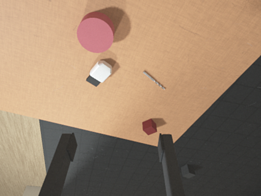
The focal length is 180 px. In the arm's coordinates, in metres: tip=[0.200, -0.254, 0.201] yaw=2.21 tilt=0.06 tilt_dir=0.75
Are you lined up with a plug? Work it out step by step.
Plug: at (99, 73)
Going straight down, the gripper lands at: (123, 37)
Error right in the picture ≈ -0.040 m
Error up in the picture ≈ -0.054 m
Picture right, in the arm's axes = (cos(yaw), sin(yaw)) = (cos(2.21), sin(2.21)) = (-0.597, 0.803)
Picture up, in the arm's axes = (-sin(yaw), cos(yaw)) = (-0.803, -0.597)
Move = error right × picture right + error up × picture up = -0.040 × (-0.597, 0.803) + (-0.054) × (-0.803, -0.597) = (0.067, 0.000) m
New position = tip + move = (0.200, -0.254) + (0.067, 0.000) = (0.267, -0.254) m
Distance to move = √(0.067² + 0.000²) = 0.067 m
Lined up (within 0.02 m)? 0.067 ≥ 0.02, so no
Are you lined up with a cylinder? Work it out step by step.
Cylinder: at (96, 32)
Going straight down, the gripper lands at: (123, 37)
Error right in the picture ≈ -0.036 m
Error up in the picture ≈ 0.019 m
Picture right, in the arm's axes = (cos(yaw), sin(yaw)) = (cos(2.21), sin(2.21)) = (-0.597, 0.803)
Picture up, in the arm's axes = (-sin(yaw), cos(yaw)) = (-0.803, -0.597)
Move = error right × picture right + error up × picture up = -0.036 × (-0.597, 0.803) + 0.019 × (-0.803, -0.597) = (0.006, -0.040) m
New position = tip + move = (0.200, -0.254) + (0.006, -0.040) = (0.206, -0.294) m
Distance to move = √(0.006² + (-0.040)²) = 0.040 m
Lined up (within 0.02 m)? 0.040 ≥ 0.02, so no
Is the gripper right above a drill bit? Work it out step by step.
Drill bit: at (152, 80)
Going straight down, the gripper lands at: (123, 37)
Error right in the picture ≈ 0.051 m
Error up in the picture ≈ -0.076 m
Picture right, in the arm's axes = (cos(yaw), sin(yaw)) = (cos(2.21), sin(2.21)) = (-0.597, 0.803)
Picture up, in the arm's axes = (-sin(yaw), cos(yaw)) = (-0.803, -0.597)
Move = error right × picture right + error up × picture up = 0.051 × (-0.597, 0.803) + (-0.076) × (-0.803, -0.597) = (0.031, 0.086) m
New position = tip + move = (0.200, -0.254) + (0.031, 0.086) = (0.231, -0.168) m
Distance to move = √(0.031² + 0.086²) = 0.091 m
Lined up (within 0.02 m)? 0.091 ≥ 0.02, so no
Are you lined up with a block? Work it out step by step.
Block: at (149, 126)
Going straight down, the gripper lands at: (123, 37)
Error right in the picture ≈ 0.052 m
Error up in the picture ≈ -0.187 m
Picture right, in the arm's axes = (cos(yaw), sin(yaw)) = (cos(2.21), sin(2.21)) = (-0.597, 0.803)
Picture up, in the arm's axes = (-sin(yaw), cos(yaw)) = (-0.803, -0.597)
Move = error right × picture right + error up × picture up = 0.052 × (-0.597, 0.803) + (-0.187) × (-0.803, -0.597) = (0.119, 0.153) m
New position = tip + move = (0.200, -0.254) + (0.119, 0.153) = (0.319, -0.101) m
Distance to move = √(0.119² + 0.153²) = 0.194 m
Lined up (within 0.02 m)? 0.194 ≥ 0.02, so no
